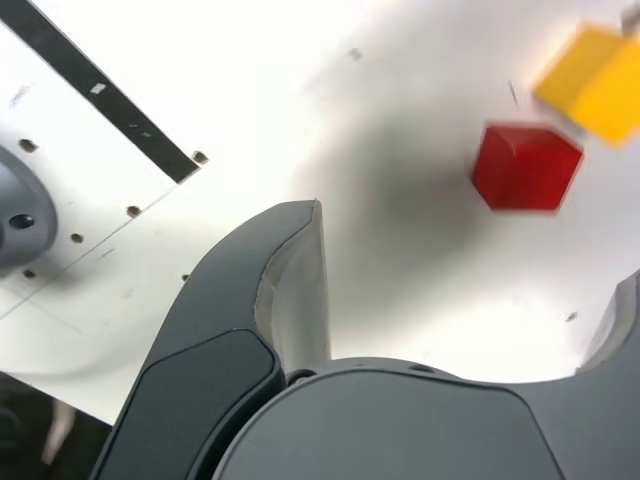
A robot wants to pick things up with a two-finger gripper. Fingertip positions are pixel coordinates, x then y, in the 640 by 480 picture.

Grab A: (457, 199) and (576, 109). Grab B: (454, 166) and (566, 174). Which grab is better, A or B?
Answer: B

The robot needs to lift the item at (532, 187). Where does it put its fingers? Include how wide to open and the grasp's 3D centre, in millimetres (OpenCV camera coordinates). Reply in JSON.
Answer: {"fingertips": [[491, 216], [509, 92]], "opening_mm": 83, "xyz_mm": [113, -50, 241]}

